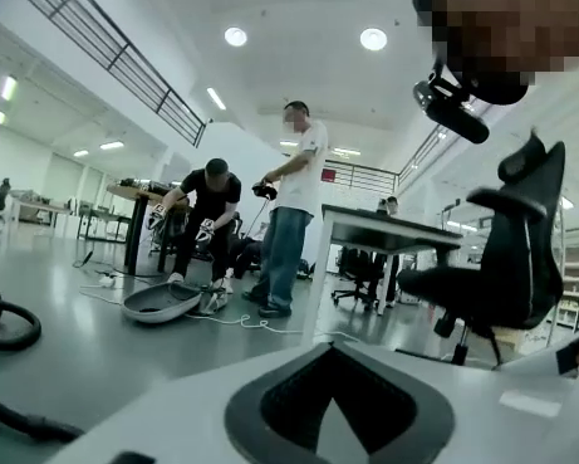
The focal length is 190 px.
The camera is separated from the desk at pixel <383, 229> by 0.875m.
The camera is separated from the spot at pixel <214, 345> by 0.776m.
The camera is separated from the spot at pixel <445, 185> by 3.022m.
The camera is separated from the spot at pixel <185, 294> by 1.094m.
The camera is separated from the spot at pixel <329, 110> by 6.258m.
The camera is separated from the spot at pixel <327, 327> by 1.214m.
